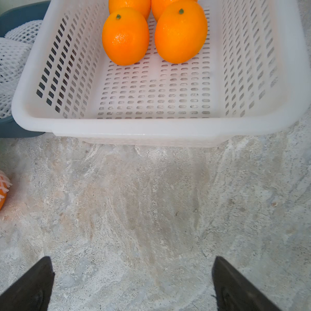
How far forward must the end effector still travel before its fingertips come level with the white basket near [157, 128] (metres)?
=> 0.081 metres
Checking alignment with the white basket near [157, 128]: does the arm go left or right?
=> right
